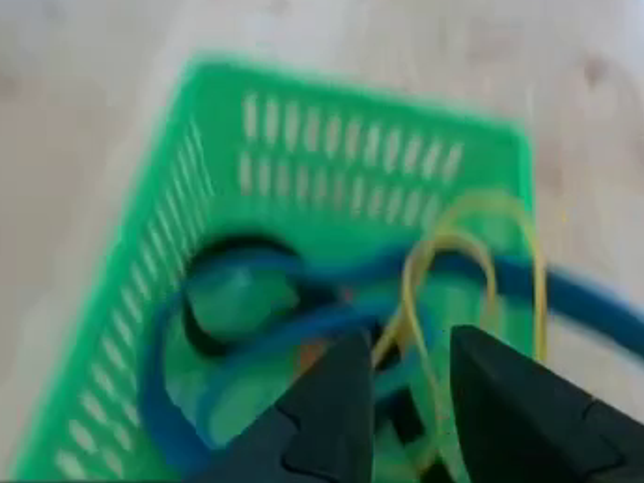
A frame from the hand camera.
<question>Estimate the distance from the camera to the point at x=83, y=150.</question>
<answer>About 0.24 meters.</answer>
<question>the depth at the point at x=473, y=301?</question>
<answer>Estimated at 0.20 meters.</answer>
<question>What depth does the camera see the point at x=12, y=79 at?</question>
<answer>Approximately 0.25 meters.</answer>
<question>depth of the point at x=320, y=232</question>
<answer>Roughly 0.23 meters.</answer>
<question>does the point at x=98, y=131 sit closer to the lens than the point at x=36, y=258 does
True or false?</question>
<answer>False.</answer>
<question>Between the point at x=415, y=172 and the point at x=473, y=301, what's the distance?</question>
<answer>About 0.05 meters apart.</answer>
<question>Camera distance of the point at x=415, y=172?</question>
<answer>That's 0.21 meters.</answer>
